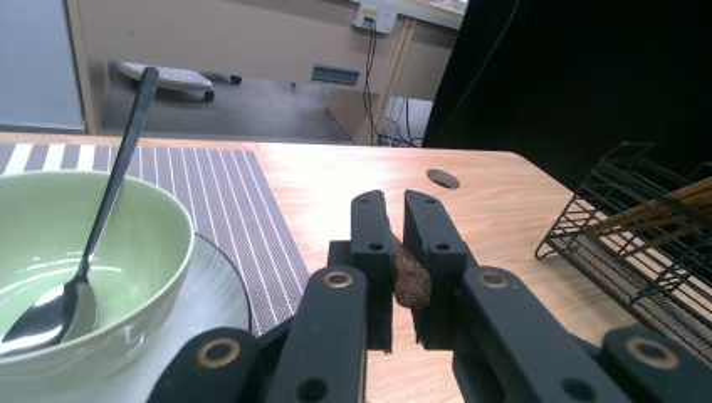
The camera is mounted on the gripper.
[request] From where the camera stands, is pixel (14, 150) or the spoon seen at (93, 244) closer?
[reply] spoon seen at (93, 244)
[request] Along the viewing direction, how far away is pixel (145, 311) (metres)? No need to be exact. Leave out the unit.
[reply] 0.15
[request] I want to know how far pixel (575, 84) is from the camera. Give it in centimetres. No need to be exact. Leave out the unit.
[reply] 130
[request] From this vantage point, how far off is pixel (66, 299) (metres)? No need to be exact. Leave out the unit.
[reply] 0.18
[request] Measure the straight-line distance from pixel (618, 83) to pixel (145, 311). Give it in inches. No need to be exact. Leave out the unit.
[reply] 57
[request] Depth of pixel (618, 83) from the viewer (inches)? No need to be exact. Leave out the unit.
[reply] 46
